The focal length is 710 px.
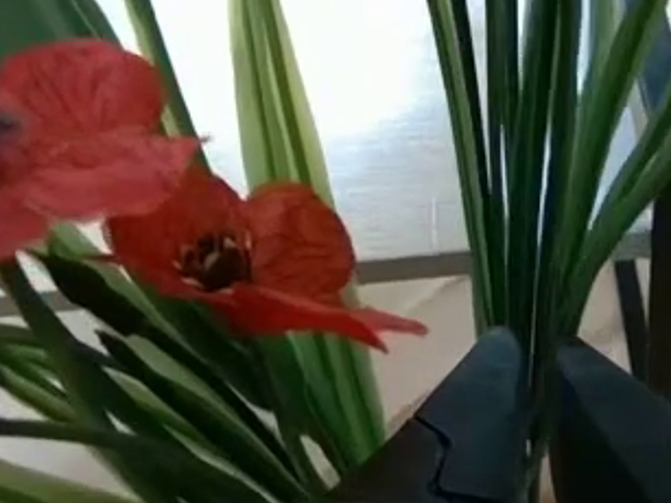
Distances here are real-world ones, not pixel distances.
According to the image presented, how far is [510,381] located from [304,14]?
230mm

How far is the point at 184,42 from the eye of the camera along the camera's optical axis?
297 mm

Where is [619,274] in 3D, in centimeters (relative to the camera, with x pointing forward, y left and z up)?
(33.3, -14.0, -1.2)

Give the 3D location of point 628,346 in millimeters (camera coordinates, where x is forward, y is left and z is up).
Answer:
(306, -133, -44)

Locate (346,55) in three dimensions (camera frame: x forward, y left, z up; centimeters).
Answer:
(25.9, -0.5, 7.1)

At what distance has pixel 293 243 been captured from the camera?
0.306ft

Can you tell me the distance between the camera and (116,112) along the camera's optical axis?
74 millimetres

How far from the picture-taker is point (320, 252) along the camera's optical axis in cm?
9.5

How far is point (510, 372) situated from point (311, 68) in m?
0.195

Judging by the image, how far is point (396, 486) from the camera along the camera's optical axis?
0.062 meters

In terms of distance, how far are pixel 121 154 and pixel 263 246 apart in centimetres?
2.7

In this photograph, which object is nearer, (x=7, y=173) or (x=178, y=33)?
(x=7, y=173)

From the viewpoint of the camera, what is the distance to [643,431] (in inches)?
2.65

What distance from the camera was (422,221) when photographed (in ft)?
0.660

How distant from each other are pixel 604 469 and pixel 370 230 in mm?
139

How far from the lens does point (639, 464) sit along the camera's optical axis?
2.45 inches

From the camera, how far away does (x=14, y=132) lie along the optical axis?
0.070 metres

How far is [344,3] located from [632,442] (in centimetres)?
24.4

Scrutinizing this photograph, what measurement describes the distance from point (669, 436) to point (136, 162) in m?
0.056
